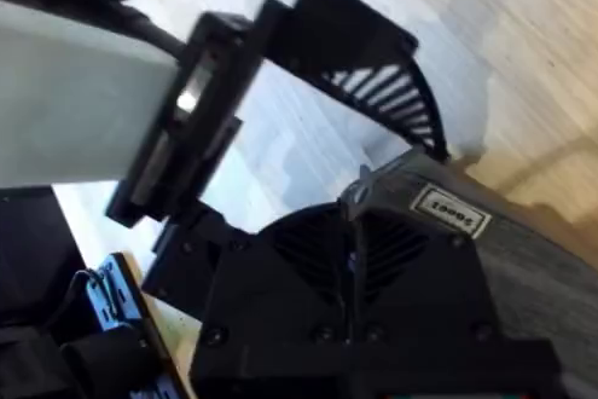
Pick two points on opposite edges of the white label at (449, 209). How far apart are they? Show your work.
True span: about 3.5 cm
Edge pixels: (418, 194), (484, 227)
Span in the image = sqrt((484 - 418)^2 + (227 - 194)^2) = 74 px
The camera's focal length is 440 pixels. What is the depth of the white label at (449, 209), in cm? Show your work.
Distance = focal length * true span / span in the image = 440 * 3.5 / 74 = 20.8 cm
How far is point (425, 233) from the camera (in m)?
0.15
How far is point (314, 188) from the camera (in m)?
0.32
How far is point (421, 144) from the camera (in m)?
0.22
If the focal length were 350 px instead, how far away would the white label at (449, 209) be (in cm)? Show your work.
Distance = focal length * true span / span in the image = 350 * 3.5 / 74 = 16.6 cm
